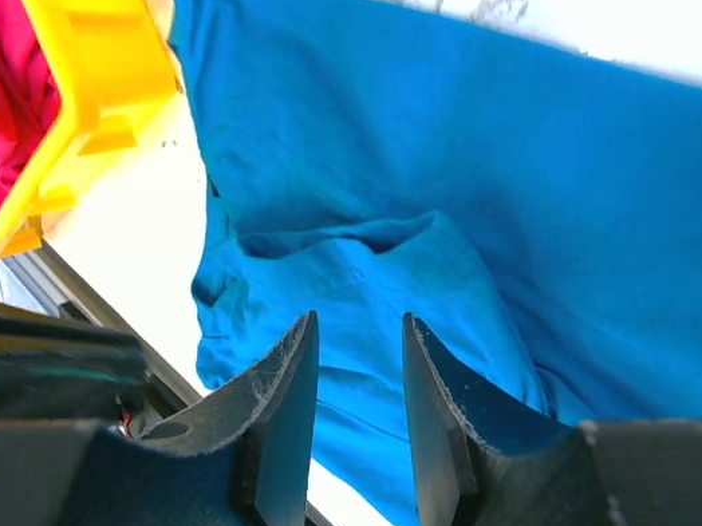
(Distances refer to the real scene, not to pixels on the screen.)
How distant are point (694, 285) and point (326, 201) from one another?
12.7 cm

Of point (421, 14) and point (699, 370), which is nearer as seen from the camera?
point (699, 370)

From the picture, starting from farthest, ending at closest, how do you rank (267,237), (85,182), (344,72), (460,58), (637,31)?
(85,182) > (267,237) > (344,72) > (460,58) > (637,31)

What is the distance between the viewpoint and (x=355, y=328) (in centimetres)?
20.9

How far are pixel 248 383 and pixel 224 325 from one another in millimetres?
193

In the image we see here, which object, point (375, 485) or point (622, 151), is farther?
point (375, 485)

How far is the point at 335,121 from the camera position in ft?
0.644

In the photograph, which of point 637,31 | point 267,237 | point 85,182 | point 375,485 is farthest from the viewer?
point 85,182

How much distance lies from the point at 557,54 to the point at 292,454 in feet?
0.410

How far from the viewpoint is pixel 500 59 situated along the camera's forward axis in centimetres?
15.4

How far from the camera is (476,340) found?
169 millimetres

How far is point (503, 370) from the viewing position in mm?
166

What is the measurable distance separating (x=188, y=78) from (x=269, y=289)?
99 mm

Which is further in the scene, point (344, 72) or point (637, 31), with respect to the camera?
point (344, 72)

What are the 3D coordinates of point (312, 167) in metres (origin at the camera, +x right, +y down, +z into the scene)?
(-0.015, -0.037, 0.204)

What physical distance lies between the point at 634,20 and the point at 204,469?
0.146m

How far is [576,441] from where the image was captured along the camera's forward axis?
0.036 m

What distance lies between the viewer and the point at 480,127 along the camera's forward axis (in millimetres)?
164

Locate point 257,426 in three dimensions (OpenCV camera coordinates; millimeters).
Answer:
(-13, 23, 76)

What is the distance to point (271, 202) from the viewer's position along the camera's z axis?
0.234m

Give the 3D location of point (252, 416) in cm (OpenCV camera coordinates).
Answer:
(-1.5, 2.3, 8.0)

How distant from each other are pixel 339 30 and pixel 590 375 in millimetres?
146

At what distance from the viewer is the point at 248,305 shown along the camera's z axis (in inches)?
10.12
